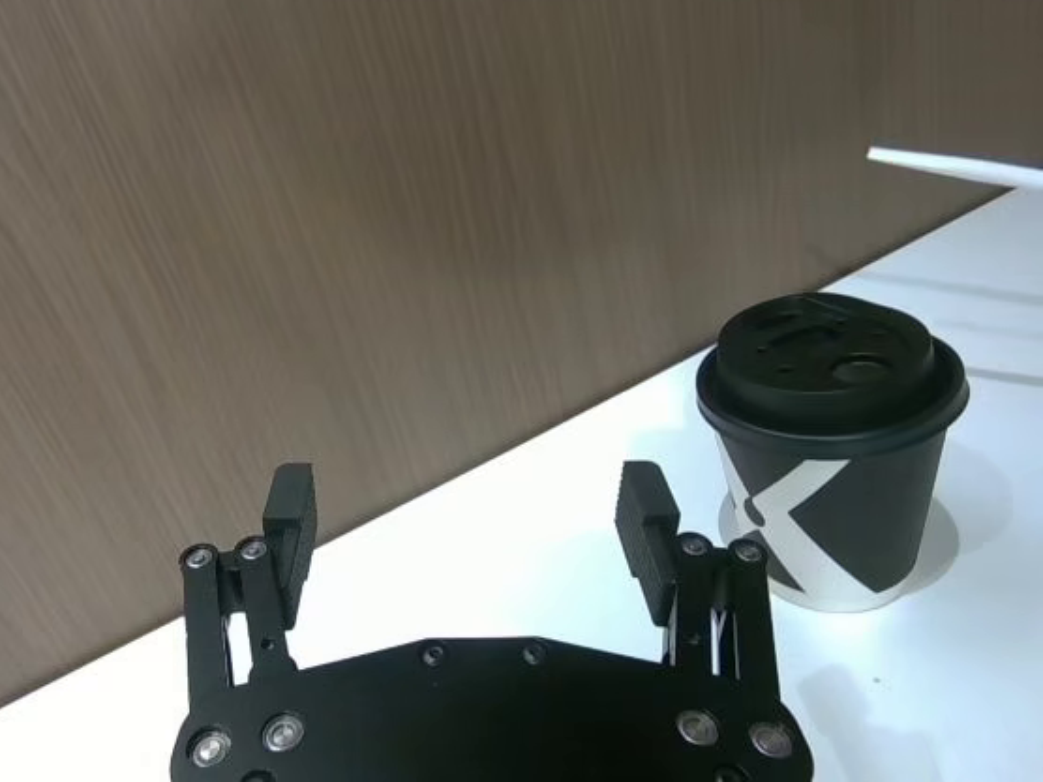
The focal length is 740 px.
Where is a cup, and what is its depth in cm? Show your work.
Pixel: (831, 396)
Edges: (699, 409), (933, 484)
Size in the image = sqrt((933 - 699)^2 + (484 - 409)^2) = 246 px
Physical size ≈ 8.5 cm
Depth = focal length * physical size / size in the image = 740 * 8.5 / 246 = 25.6 cm
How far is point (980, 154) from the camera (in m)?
0.57
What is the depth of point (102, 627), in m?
0.37
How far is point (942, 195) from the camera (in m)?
0.56
